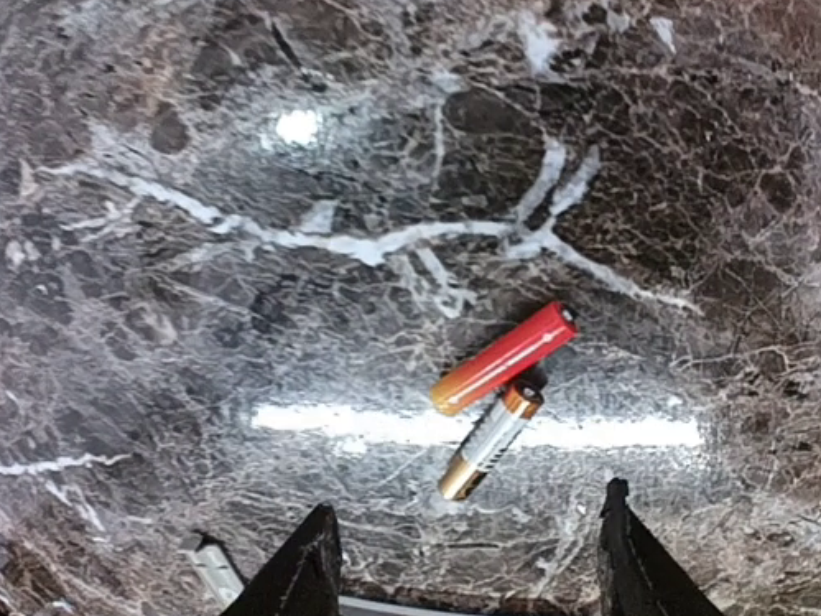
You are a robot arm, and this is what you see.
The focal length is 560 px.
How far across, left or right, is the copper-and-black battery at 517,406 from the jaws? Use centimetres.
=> About 1.3 cm right.
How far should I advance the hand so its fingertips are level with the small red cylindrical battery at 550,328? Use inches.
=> Around 2.0 in to go.
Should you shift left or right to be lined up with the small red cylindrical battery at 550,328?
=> Easy: right.
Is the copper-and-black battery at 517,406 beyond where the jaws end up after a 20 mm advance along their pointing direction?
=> Yes
